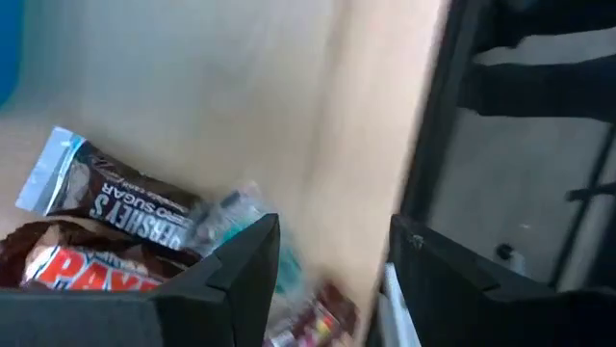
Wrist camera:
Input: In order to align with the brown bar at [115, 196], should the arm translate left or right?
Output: The brown bar at [115, 196] lies to the gripper's left.
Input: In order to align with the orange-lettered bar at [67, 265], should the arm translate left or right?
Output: The orange-lettered bar at [67, 265] lies to the gripper's left.
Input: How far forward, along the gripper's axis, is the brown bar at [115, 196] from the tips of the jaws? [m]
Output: The along-axis distance from the fingertips to the brown bar at [115, 196] works out to 0.008 m.
